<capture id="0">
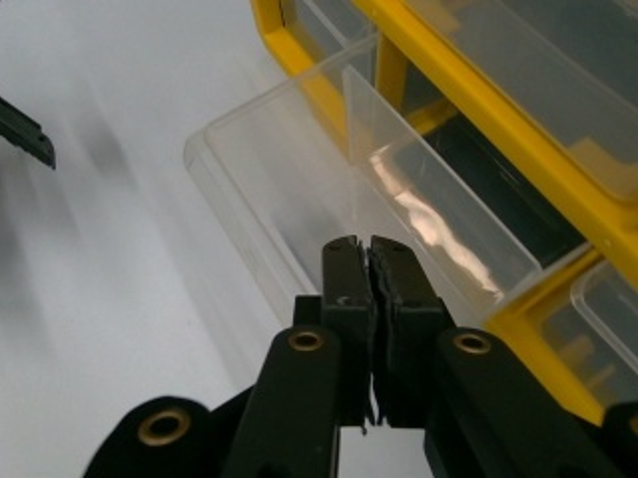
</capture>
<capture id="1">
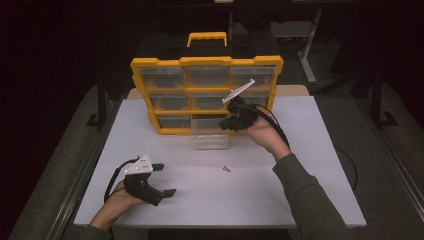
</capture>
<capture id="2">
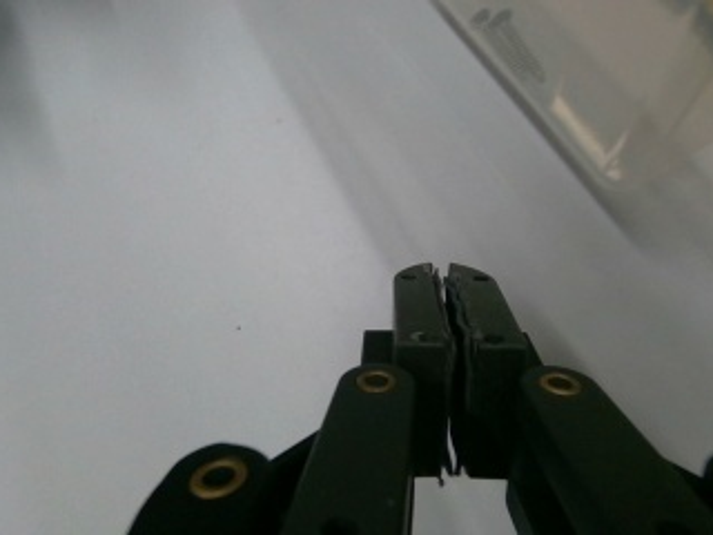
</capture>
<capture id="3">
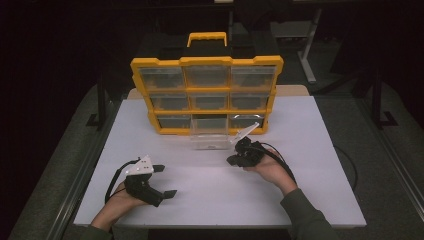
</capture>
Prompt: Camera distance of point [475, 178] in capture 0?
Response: 10.6 inches.

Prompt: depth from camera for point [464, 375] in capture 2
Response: The depth is 3.0 inches.

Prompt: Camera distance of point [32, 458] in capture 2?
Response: That's 5.7 inches.

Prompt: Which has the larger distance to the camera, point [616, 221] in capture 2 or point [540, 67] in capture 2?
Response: Point [540, 67] in capture 2, it's more distant.

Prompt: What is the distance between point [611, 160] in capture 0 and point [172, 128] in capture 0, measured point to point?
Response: They're about 10.5 inches apart.

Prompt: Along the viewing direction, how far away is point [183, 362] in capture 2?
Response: It's 5.8 inches away.

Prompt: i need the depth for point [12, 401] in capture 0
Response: I'd estimate 9.3 inches.

